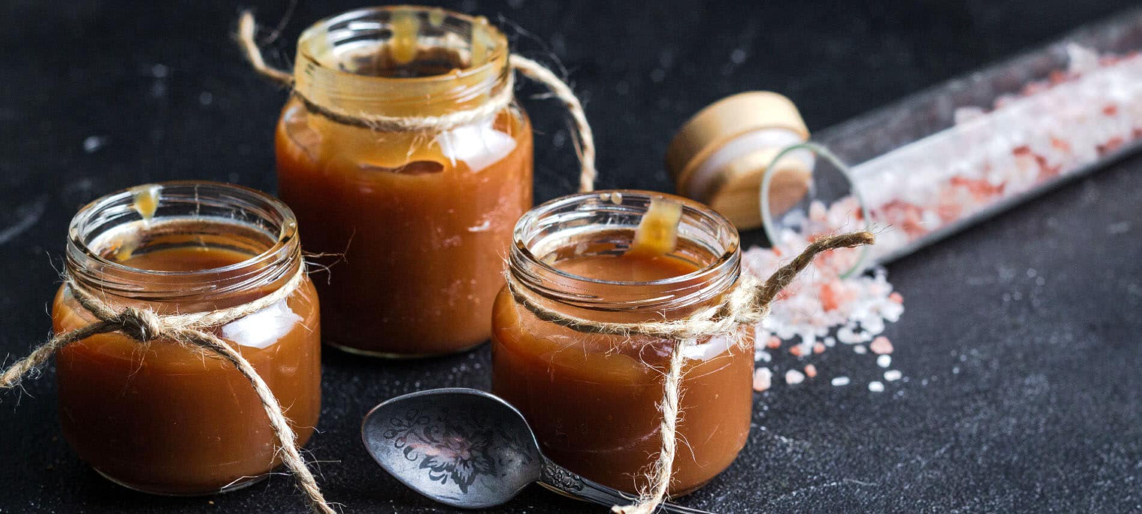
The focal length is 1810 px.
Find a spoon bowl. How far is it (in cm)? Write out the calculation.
Position in the image: (455, 445)
Edges: (363, 425), (541, 466)
Span in pixels = √((541 − 363)² + (466 − 425)²) = 183 px
True span ≈ 3.9 cm
Depth = focal length × true span / span in pixels = 1810 × 3.9 / 183 = 38.6 cm
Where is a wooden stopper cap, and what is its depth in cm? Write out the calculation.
Position in the image: (740, 156)
Edges: (674, 180), (808, 130)
Span in pixels = √((808 − 674)² + (180 − 130)²) = 143 px
True span ≈ 3.9 cm
Depth = focal length × true span / span in pixels = 1810 × 3.9 / 143 = 49.4 cm
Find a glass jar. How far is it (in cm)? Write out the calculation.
Position in the image: (403, 177)
Edges: (396, 9), (417, 355)
Span in pixels = √((417 − 396)² + (355 − 9)²) = 347 px
True span ≈ 8.0 cm
Depth = focal length × true span / span in pixels = 1810 × 8.0 / 347 = 41.7 cm
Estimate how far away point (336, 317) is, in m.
0.435
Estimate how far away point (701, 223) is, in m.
0.396
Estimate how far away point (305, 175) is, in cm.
41.6
